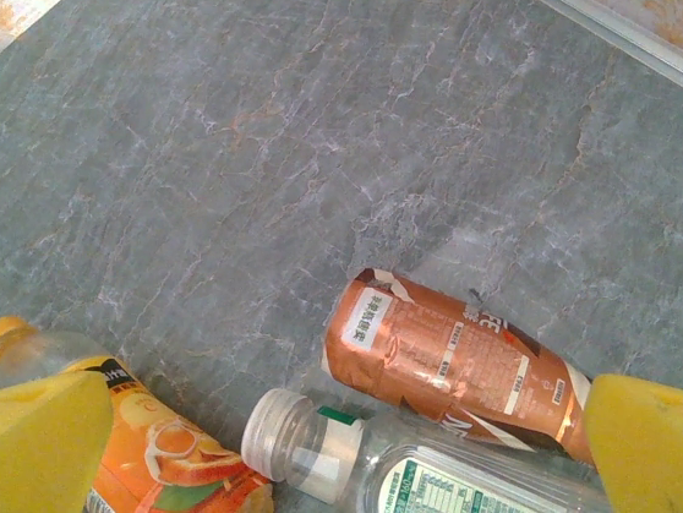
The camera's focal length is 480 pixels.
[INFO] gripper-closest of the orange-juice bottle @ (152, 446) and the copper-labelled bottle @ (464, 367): The copper-labelled bottle.
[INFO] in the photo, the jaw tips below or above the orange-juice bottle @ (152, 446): Above.
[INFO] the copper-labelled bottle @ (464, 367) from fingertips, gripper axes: Right 49 mm, then down 73 mm, then forward 84 mm.
